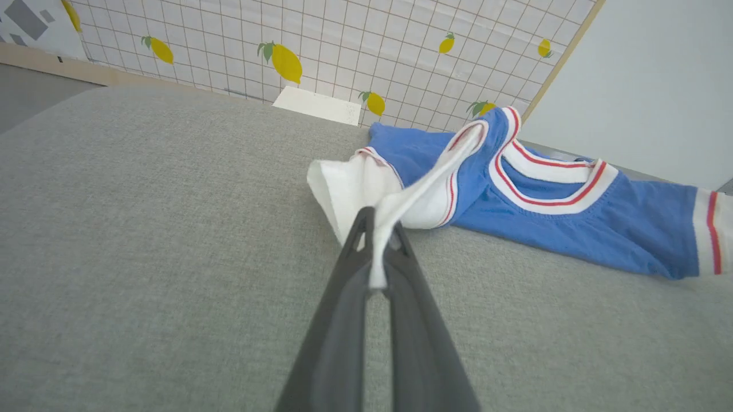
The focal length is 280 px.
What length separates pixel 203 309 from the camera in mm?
143

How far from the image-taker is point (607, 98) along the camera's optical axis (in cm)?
92.8

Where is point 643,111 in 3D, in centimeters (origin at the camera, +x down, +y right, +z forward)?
(-29.3, 98.4, 95.1)

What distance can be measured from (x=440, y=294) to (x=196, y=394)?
5.50 inches

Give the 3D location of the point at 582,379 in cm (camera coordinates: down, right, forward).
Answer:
(11.2, 13.0, 16.1)

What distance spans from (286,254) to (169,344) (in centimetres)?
7.3

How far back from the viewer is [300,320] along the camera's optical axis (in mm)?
150

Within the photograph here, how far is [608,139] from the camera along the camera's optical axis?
1038 mm

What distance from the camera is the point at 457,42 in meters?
0.673

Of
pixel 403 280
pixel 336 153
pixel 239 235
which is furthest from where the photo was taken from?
pixel 336 153

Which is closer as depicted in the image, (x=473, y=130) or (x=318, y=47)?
(x=473, y=130)

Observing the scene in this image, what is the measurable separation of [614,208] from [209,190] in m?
0.356

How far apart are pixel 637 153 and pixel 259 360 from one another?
58.47 inches

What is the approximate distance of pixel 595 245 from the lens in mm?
239

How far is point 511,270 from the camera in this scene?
0.207m

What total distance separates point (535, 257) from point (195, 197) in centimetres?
26.3

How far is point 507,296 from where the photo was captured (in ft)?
0.625

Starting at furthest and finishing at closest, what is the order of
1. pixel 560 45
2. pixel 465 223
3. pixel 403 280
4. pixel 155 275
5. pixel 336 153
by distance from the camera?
1. pixel 560 45
2. pixel 336 153
3. pixel 465 223
4. pixel 155 275
5. pixel 403 280

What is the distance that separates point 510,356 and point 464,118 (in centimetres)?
74.8

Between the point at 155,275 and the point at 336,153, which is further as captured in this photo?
the point at 336,153

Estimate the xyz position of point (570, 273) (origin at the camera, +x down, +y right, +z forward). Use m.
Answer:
(0.064, 0.165, 0.221)

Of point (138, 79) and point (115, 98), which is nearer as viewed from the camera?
point (115, 98)

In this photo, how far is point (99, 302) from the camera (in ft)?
0.441
